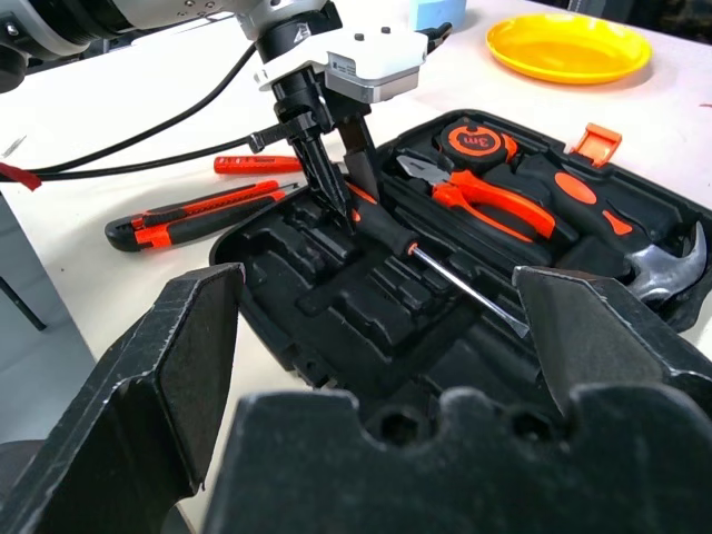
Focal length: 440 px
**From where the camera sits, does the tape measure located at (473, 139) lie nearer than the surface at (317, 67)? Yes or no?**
no

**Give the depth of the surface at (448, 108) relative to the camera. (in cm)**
45.2 cm

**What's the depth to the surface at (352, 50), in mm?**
212 mm

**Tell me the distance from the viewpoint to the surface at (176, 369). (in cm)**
6.2 cm

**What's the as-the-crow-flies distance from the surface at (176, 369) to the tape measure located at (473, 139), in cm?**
34.8 cm

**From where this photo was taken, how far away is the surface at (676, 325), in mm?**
229 mm

